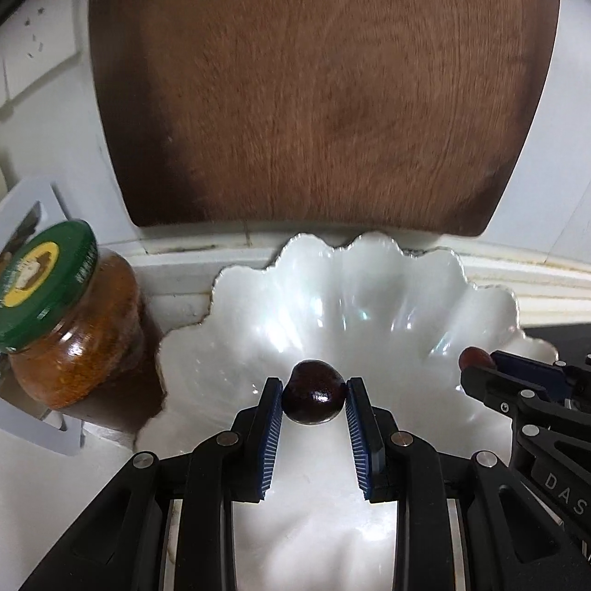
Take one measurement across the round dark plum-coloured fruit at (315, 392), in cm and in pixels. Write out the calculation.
Physical span ≈ 2.8 cm
Edge pixels: (302, 424), (328, 364)
Apparent span = sqrt((328 - 302)^2 + (424 - 364)^2) = 65 px
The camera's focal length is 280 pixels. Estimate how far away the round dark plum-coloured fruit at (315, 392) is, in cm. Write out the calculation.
Distance from the camera = focal length * physical span / apparent span = 280 * 2.8 / 65 = 12.1 cm
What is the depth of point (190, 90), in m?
0.104
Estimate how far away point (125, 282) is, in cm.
12.8
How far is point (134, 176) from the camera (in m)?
0.140
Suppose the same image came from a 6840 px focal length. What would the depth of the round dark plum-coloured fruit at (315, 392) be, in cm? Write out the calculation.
Distance from the camera = focal length * physical span / apparent span = 6840 * 2.8 / 65 = 294.6 cm
